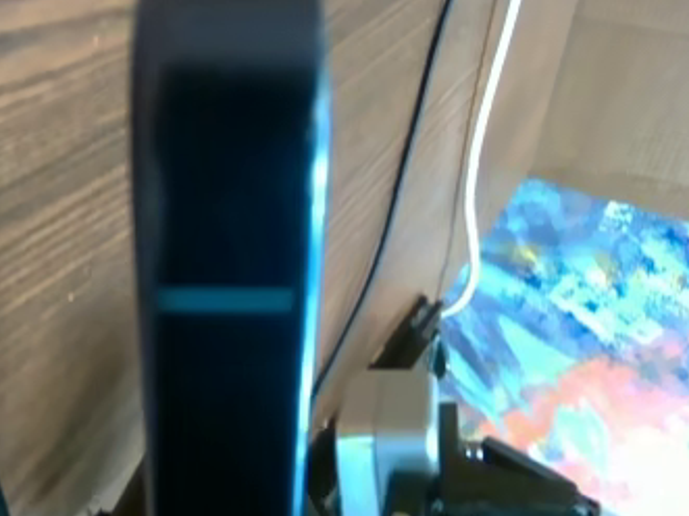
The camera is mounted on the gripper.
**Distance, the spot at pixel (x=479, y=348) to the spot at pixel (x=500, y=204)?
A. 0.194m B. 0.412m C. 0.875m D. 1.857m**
B

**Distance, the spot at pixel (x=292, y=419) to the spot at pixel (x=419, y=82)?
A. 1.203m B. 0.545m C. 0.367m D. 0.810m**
C

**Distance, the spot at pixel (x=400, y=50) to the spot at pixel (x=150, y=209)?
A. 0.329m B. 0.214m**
A

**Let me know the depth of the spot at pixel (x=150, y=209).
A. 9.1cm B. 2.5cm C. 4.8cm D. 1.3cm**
C

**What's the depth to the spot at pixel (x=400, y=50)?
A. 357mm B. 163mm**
A

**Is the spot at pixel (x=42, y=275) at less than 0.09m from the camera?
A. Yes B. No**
B

